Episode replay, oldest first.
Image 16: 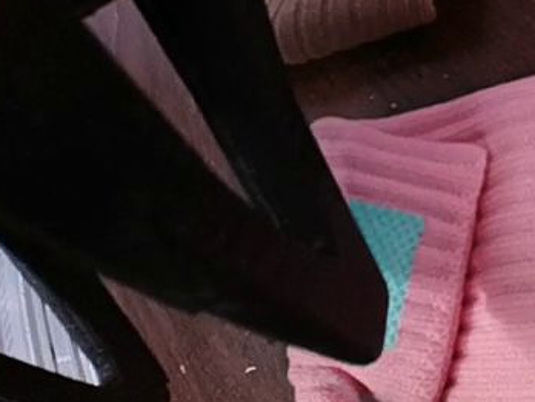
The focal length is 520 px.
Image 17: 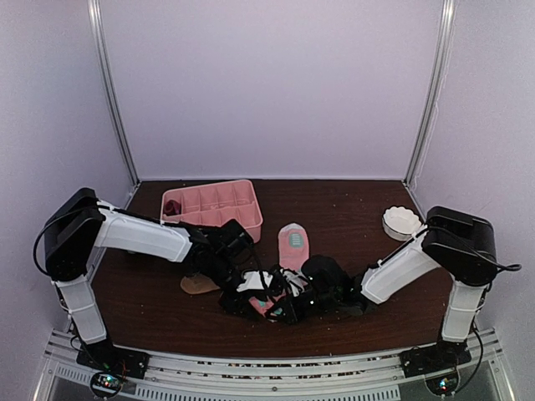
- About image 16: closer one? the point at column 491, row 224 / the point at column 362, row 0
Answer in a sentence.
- That's the point at column 491, row 224.
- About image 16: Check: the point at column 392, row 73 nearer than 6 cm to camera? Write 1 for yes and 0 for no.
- 0
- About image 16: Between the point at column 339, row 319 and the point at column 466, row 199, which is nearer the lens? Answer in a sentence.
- The nearer one is the point at column 339, row 319.
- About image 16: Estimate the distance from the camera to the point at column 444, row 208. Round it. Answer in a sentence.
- It's about 9 cm away.
